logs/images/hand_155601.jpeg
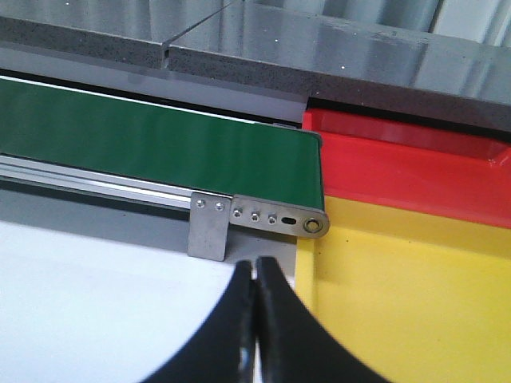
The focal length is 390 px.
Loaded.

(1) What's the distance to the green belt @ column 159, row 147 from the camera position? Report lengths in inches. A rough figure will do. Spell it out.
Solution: fourteen inches
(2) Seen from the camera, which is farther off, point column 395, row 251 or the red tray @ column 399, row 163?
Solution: the red tray @ column 399, row 163
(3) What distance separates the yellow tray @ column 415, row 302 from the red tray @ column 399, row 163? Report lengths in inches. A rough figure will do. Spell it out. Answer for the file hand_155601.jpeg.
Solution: eleven inches
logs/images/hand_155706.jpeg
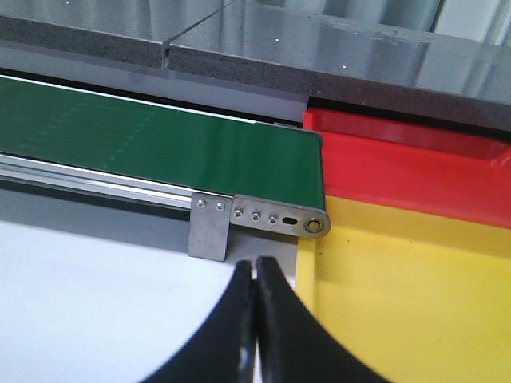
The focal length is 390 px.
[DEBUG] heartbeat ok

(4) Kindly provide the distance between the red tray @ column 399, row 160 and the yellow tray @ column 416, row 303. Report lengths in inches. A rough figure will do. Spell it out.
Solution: eleven inches
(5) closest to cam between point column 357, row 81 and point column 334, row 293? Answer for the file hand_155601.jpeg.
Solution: point column 334, row 293
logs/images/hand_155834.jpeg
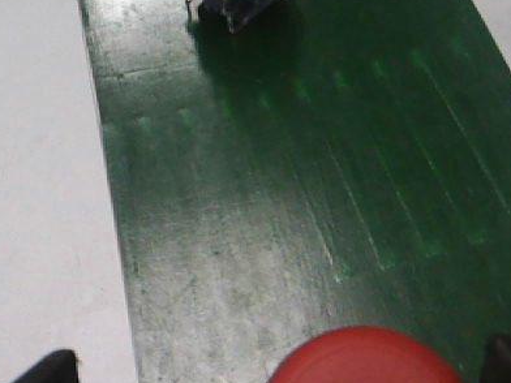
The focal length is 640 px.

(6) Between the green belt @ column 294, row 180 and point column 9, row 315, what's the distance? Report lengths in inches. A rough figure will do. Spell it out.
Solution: six inches
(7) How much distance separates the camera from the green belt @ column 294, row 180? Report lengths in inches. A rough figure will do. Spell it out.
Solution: eight inches
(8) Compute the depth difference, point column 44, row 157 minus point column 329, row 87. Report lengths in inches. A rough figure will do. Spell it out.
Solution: three inches
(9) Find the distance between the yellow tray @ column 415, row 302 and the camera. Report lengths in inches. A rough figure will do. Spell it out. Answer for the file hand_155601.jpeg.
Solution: thirteen inches
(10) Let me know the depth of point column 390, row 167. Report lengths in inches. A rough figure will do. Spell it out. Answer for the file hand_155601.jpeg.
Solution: twenty-two inches
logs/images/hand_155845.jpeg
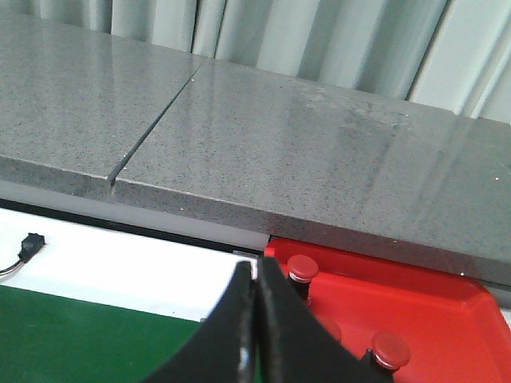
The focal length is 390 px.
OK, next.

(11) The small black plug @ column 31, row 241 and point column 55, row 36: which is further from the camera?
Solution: point column 55, row 36
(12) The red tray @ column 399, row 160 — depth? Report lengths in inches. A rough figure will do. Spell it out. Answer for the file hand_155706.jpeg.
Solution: twenty-two inches
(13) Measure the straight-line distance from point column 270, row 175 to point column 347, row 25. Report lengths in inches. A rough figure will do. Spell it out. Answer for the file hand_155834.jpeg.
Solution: three inches
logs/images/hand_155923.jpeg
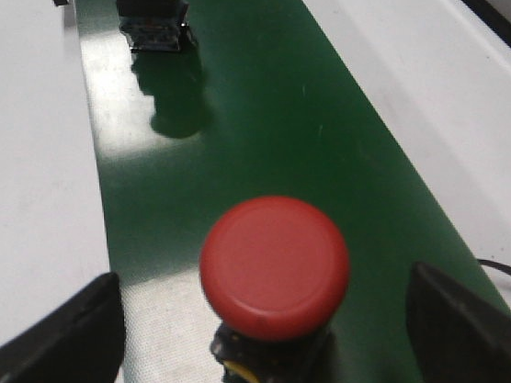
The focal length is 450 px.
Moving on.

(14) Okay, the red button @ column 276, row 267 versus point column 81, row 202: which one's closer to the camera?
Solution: the red button @ column 276, row 267
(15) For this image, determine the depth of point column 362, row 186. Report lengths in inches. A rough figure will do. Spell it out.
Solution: eight inches
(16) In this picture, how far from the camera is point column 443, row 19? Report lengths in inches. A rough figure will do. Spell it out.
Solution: sixteen inches
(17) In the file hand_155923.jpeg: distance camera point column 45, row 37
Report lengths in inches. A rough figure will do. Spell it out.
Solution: sixteen inches
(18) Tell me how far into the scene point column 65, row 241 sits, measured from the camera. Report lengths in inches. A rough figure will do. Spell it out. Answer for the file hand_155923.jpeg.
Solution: eleven inches
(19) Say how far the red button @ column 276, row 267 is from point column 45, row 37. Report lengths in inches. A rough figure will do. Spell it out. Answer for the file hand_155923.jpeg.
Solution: fifteen inches
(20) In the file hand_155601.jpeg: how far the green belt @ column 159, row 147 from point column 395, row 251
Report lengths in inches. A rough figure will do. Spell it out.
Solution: ten inches
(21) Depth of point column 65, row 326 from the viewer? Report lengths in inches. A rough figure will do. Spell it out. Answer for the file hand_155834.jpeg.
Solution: eleven inches
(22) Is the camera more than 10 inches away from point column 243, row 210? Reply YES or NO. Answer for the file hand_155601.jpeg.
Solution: YES
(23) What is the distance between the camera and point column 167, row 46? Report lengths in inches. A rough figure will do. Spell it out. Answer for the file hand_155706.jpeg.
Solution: twenty-three inches
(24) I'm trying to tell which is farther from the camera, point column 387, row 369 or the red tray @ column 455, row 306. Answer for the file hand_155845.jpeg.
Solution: the red tray @ column 455, row 306
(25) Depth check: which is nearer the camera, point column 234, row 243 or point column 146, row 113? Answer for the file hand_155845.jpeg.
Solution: point column 234, row 243
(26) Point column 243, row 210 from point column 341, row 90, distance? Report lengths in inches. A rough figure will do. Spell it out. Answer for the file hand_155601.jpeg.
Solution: thirteen inches
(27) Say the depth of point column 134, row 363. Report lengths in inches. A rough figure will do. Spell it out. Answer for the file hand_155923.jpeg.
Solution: seven inches
